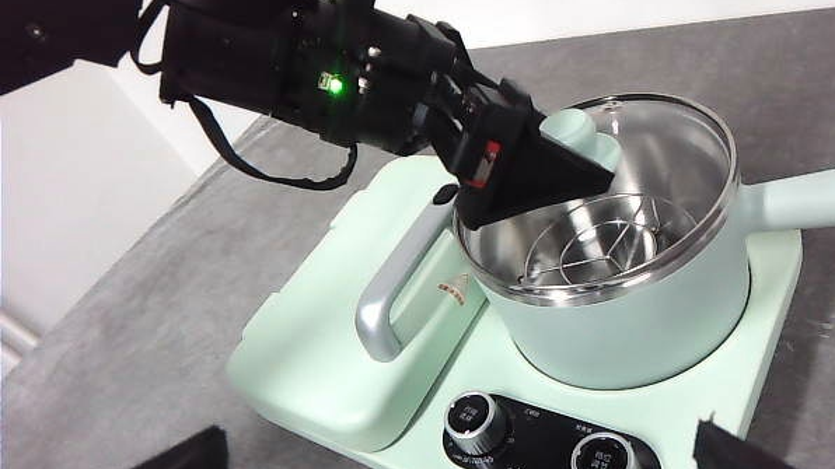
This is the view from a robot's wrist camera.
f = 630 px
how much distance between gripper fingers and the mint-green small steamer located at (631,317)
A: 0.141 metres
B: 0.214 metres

B: 0.214 metres

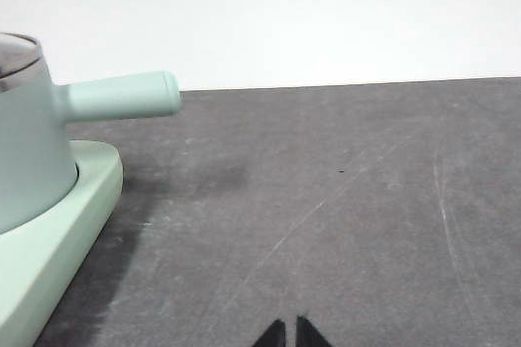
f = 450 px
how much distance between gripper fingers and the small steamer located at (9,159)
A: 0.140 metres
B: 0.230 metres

B: 0.230 metres

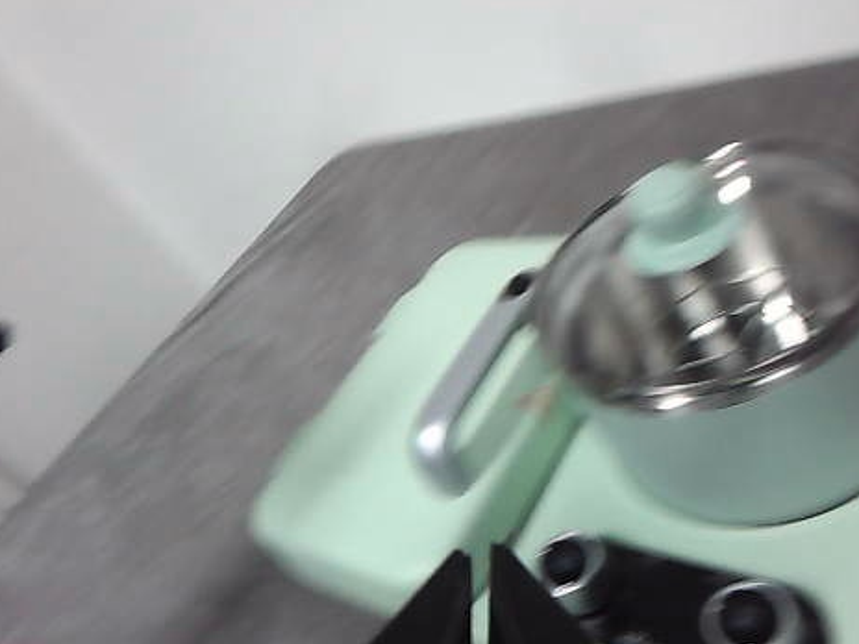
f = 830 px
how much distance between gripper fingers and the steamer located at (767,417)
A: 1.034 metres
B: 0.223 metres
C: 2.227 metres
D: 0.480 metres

B: 0.223 metres

